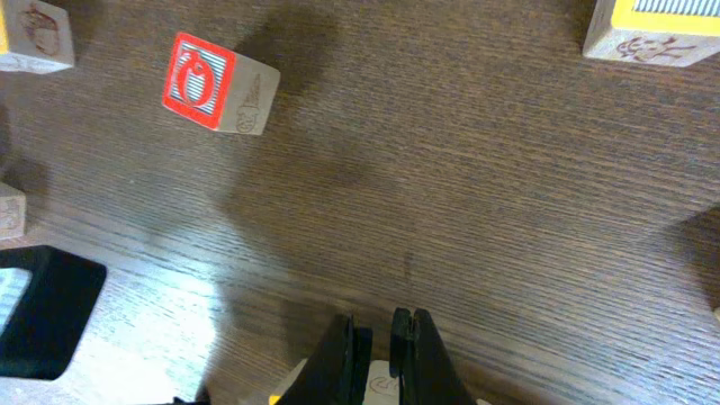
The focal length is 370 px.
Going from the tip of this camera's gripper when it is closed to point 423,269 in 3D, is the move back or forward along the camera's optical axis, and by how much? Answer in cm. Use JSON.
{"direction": "forward", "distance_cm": 5.5}

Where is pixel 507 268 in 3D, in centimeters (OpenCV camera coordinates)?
(6.0, 2.6, 14.4)

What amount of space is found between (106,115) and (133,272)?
0.299 feet

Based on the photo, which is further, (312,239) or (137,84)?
(137,84)

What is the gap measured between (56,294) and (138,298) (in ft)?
0.279

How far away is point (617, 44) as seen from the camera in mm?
111

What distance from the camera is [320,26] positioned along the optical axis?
0.161 m

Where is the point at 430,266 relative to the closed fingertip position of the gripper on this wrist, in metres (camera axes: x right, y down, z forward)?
(0.030, -0.008, 0.055)

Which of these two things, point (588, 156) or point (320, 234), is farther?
point (320, 234)

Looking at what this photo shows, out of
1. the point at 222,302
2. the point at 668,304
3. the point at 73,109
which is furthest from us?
the point at 73,109

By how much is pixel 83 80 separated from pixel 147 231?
0.097 m

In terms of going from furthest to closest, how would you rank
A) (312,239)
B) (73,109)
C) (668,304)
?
(73,109)
(312,239)
(668,304)

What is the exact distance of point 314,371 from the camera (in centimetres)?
6.2

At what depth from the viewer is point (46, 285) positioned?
127 mm

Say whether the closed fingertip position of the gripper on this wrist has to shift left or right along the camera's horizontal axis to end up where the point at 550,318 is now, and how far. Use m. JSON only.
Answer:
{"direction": "right", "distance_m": 0.073}

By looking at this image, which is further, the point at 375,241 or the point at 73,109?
the point at 73,109

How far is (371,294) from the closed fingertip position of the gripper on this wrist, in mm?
65

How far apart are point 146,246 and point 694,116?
0.250 meters

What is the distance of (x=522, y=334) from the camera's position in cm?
13.9

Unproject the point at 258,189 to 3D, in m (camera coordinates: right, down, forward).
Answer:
(-0.049, -0.006, 0.181)

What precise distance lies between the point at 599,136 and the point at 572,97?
1.7 cm

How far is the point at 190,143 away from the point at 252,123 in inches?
1.80

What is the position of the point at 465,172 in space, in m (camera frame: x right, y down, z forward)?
(0.044, -0.012, 0.148)

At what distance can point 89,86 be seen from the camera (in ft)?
0.684

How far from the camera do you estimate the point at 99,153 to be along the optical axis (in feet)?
0.685

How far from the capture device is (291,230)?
17.1 cm

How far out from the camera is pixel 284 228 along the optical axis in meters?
0.173
